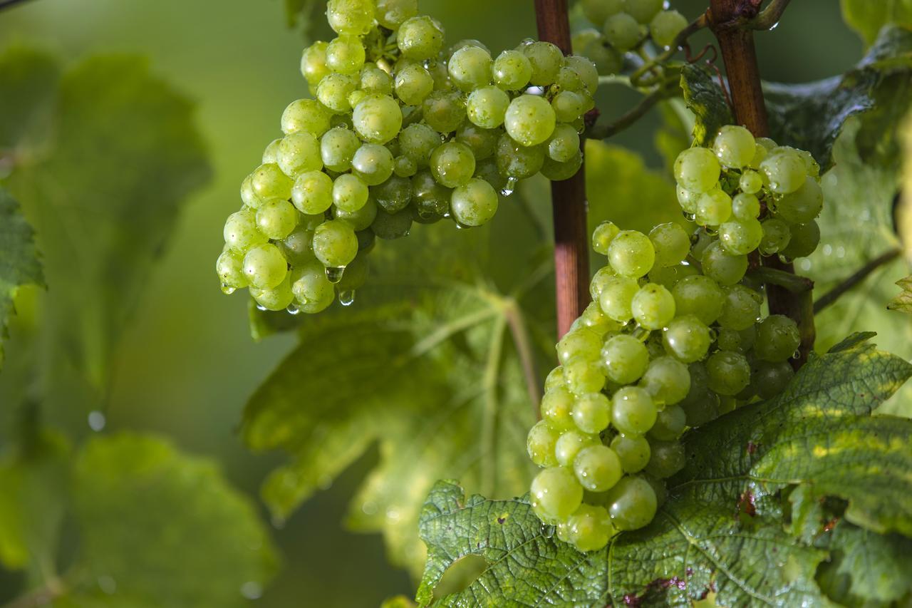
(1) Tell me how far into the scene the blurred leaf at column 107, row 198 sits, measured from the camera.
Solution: 629 mm
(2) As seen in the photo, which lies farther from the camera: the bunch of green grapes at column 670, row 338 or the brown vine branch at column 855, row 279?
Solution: The brown vine branch
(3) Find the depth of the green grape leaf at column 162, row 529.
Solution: 646 mm
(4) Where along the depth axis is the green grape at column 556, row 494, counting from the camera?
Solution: 344 mm
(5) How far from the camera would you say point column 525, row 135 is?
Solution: 356 mm
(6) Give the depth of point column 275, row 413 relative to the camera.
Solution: 523 mm
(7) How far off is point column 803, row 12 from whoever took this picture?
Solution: 786 mm
